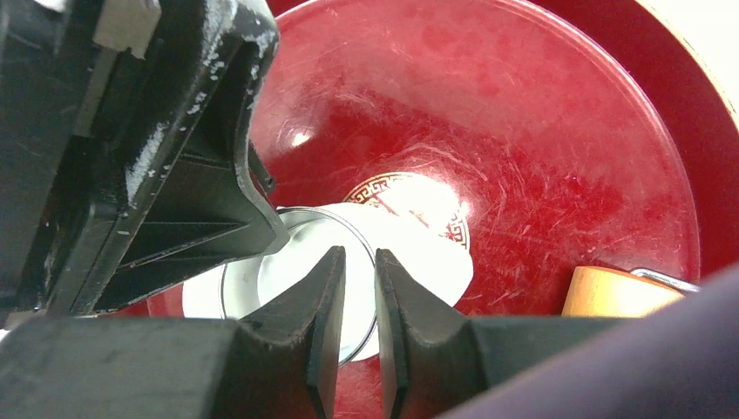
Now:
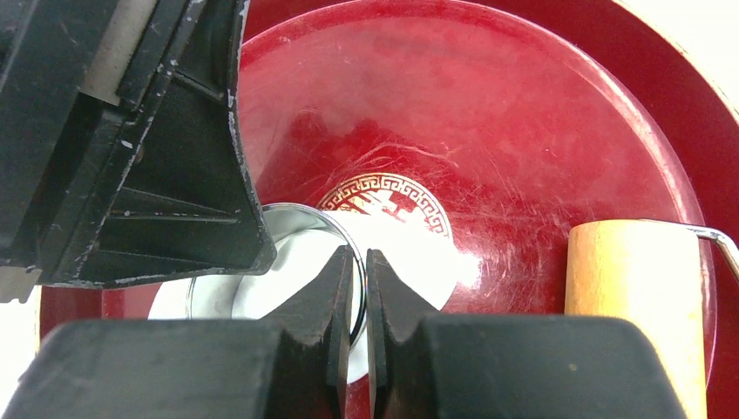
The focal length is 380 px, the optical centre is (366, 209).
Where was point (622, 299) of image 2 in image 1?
hidden
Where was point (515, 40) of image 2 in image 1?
[568, 55]
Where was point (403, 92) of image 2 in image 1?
[446, 93]
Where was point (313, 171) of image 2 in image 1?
[347, 161]
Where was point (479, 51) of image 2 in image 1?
[530, 62]
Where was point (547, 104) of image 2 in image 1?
[585, 131]
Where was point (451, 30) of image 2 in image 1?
[506, 33]
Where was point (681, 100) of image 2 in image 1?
[715, 157]
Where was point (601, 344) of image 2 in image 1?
on the gripper
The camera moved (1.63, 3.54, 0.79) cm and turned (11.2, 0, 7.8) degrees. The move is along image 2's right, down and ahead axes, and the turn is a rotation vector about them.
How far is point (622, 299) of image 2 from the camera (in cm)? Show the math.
Match in image 1: hidden, so can't triangulate
Estimated depth ~ 12.4 cm
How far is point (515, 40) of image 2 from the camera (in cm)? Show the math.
Match in image 1: (568, 55)
Lens distortion: small
Corrected for the turn = (568, 55) rotated by (-11.2, 0, -7.8) degrees = (539, 112)
Parallax in y = 112 - 40 = 72 px
Pixels from centre = 112 - 209 = -97 px
Depth = (focal length * move down - pixels from centre * move ahead) / parallax = (380 * 3.54 - (-97) * 0.79) / 72 = (1345.2 - (-76.63)) / 72 = 1421.83 / 72 = 19.7 cm
